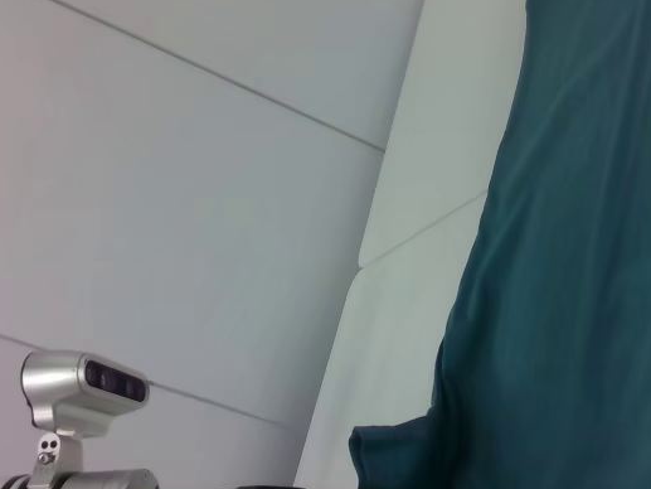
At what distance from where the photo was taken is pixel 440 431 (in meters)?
0.542

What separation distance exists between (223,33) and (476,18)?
0.340 meters

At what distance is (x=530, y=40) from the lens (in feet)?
2.194

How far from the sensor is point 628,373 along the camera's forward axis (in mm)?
404

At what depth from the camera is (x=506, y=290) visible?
22.05 inches

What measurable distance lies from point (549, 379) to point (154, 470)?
24.22 inches

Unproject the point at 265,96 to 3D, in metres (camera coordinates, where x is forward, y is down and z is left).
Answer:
(1.027, -0.197, 0.080)

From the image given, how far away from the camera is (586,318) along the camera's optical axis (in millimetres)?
455

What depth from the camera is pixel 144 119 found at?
975 millimetres

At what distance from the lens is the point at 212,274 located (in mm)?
985

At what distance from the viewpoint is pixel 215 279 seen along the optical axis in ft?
3.235

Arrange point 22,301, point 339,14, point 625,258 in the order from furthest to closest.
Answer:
point 339,14 → point 22,301 → point 625,258

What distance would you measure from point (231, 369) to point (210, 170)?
25.7cm

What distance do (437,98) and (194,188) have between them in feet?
1.075

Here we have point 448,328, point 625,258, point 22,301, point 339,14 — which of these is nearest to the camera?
point 625,258

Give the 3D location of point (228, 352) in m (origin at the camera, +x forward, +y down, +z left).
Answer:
(0.983, 0.138, 0.124)

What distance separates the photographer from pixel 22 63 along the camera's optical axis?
0.937 metres

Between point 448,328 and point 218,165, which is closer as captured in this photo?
point 448,328

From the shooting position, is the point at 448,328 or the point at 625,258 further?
the point at 448,328

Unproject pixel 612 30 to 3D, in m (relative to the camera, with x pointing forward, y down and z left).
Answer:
(0.549, -0.154, -0.207)

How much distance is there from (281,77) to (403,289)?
39.8cm

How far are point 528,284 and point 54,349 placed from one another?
23.84 inches

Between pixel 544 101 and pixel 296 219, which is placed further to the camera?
pixel 296 219
